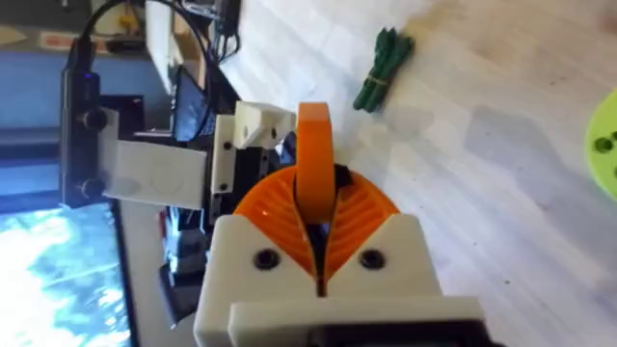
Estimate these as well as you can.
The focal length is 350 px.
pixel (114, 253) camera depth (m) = 3.886
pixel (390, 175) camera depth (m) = 0.412
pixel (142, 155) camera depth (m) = 0.320
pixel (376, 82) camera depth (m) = 0.395
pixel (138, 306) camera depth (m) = 3.698
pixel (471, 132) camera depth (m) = 0.319
